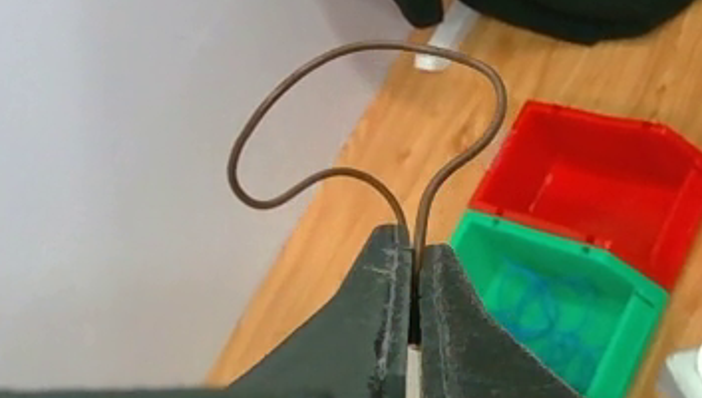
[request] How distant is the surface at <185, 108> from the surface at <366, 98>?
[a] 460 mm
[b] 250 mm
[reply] [b] 250 mm
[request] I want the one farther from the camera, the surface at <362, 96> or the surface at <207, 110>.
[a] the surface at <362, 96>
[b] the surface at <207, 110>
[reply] [a] the surface at <362, 96>
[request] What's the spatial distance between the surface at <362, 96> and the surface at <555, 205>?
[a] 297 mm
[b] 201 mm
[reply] [a] 297 mm
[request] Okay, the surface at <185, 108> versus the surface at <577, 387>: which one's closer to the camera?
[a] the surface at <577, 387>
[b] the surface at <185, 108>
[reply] [a] the surface at <577, 387>
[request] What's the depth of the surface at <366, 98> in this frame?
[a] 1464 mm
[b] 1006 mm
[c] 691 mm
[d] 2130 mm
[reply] [b] 1006 mm
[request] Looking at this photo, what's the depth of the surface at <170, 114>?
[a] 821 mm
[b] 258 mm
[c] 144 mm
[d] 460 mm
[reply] [a] 821 mm
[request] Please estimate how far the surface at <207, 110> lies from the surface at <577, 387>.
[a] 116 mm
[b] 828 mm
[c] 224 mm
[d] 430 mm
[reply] [d] 430 mm
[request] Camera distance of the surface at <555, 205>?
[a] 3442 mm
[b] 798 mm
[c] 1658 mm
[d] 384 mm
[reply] [b] 798 mm
